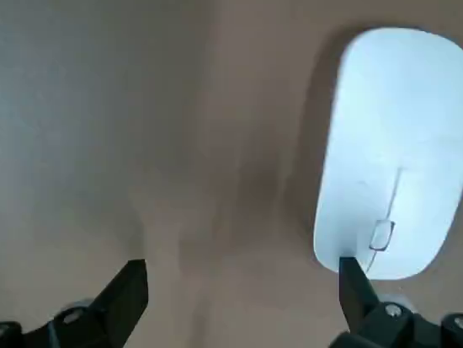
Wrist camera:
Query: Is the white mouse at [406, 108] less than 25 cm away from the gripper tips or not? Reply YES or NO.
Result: YES
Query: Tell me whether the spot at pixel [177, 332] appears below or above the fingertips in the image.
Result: below
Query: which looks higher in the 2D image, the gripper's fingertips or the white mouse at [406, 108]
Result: the white mouse at [406, 108]
